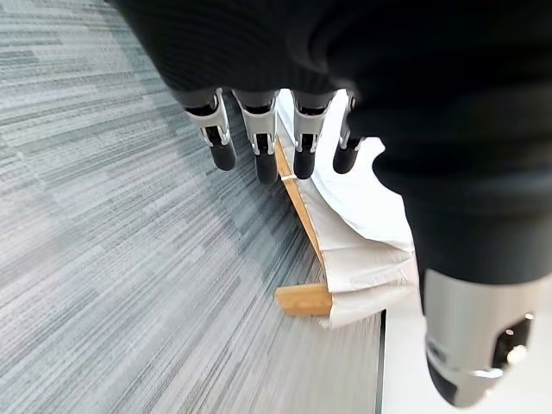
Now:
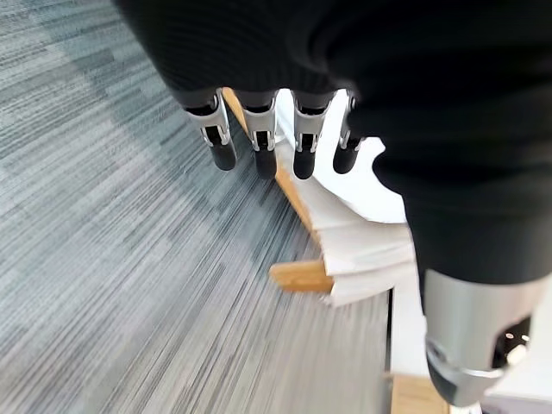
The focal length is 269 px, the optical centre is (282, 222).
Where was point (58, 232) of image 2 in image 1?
[132, 224]
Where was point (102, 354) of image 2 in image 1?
[144, 330]
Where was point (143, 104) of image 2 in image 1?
[199, 145]
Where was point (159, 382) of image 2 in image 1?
[181, 368]
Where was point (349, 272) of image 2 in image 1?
[348, 290]
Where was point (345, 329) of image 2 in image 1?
[337, 367]
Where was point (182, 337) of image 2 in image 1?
[203, 333]
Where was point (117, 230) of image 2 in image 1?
[170, 232]
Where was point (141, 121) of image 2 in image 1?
[196, 156]
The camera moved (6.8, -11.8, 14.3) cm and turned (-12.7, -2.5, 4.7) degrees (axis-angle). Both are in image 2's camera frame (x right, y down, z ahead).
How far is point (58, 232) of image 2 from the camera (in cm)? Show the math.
In image 1: (132, 224)
Lens distortion: small
With the camera's turn undone = (132, 224) rotated by (12.7, 2.5, -4.7) degrees = (143, 176)
Shift in x = 143 - 58 = 85 px
Pixels from centre = 143 - 282 = -139 px
Depth = (focal length * move right - pixels from centre * move ahead) / shift = (269 * 6.8 - (-139) * 14.3) / 85 = (1829.2 - (-1987.7)) / 85 = 3816.9 / 85 = 44.9 cm
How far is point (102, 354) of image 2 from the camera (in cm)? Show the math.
In image 1: (144, 330)
Lens distortion: small
With the camera's turn undone = (144, 330) rotated by (12.7, 2.5, -4.7) degrees = (173, 273)
Shift in y = 273 - 354 = -81 px
Pixels from centre = 273 - 222 = 51 px
Depth = (focal length * move down - pixels from centre * move ahead) / shift = (269 * (-11.8) - 51 * 14.3) / (-81) = (-3174.2 - 729.3) / (-81) = -3903.5 / (-81) = 48.2 cm
